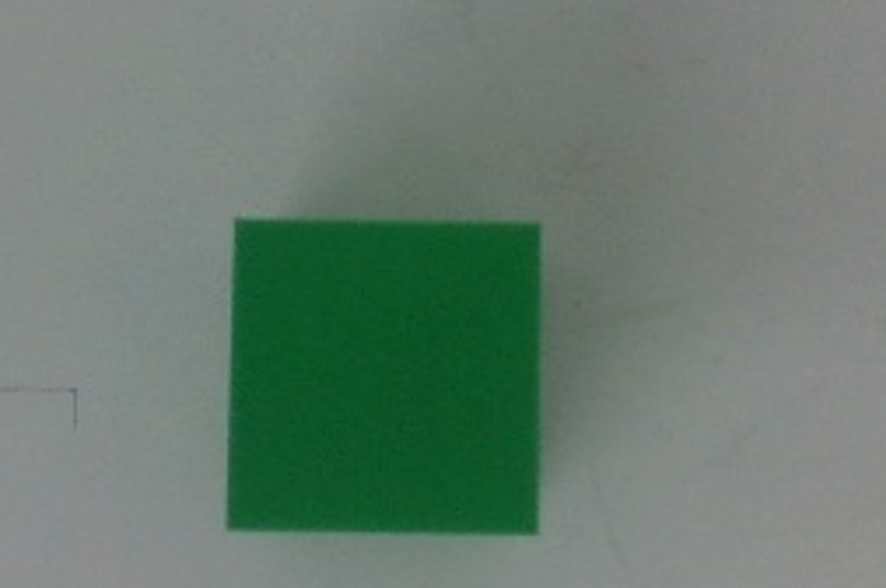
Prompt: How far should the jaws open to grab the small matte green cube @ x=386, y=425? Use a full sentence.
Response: A grasp on the small matte green cube @ x=386, y=425 requires a jaw opening of about 1.9 in.

